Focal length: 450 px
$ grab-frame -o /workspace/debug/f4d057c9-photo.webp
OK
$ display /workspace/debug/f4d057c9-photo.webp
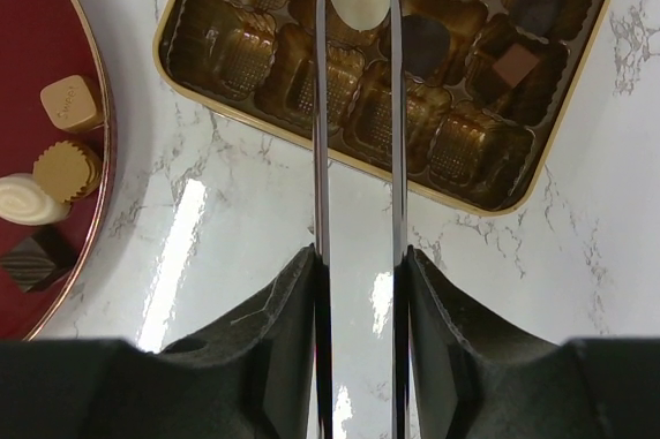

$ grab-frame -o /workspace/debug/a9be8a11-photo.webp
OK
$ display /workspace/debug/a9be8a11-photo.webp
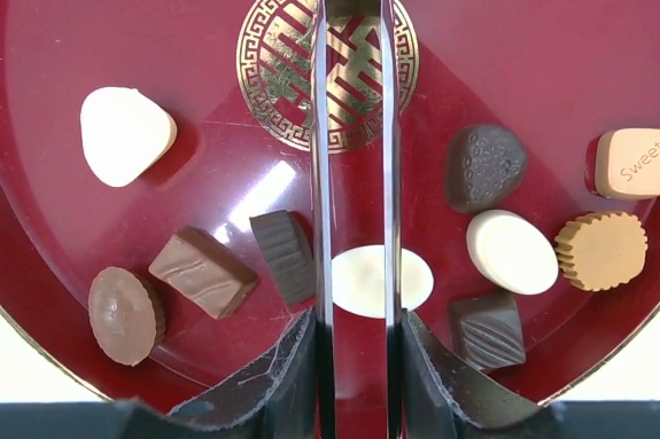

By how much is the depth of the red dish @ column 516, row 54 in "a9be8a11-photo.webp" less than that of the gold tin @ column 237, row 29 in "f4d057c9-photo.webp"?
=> 6.8 centimetres
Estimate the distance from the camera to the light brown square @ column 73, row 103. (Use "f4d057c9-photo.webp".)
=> around 23.2 centimetres
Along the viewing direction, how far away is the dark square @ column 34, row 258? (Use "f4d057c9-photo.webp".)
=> around 22.9 centimetres
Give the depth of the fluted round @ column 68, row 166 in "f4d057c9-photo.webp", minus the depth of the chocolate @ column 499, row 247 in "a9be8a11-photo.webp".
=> 5.9 centimetres
